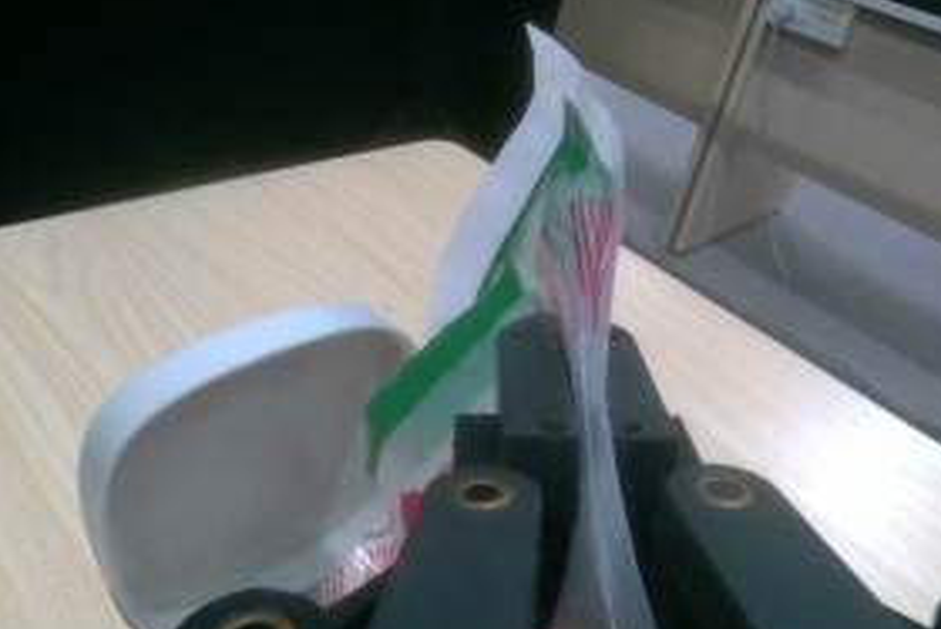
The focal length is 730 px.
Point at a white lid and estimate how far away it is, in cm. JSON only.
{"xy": [230, 502], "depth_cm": 15.5}
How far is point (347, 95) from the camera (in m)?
1.01
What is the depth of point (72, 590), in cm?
27.9
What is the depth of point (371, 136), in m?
1.08
